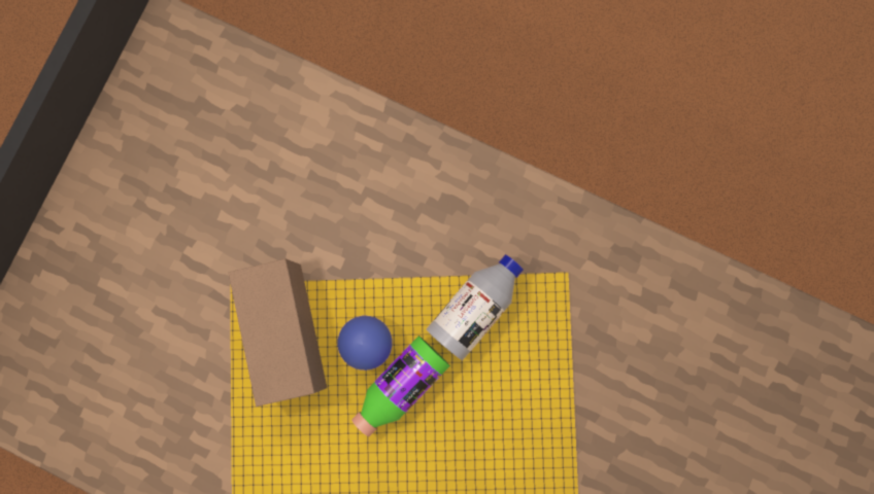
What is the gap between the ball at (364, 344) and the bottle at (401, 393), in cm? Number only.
0.8
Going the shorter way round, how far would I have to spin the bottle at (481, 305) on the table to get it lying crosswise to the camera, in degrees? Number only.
49
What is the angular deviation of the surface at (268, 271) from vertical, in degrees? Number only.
90
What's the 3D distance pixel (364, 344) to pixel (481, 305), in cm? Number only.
14.7
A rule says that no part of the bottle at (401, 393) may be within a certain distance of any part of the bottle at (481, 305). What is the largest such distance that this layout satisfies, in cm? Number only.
1.2
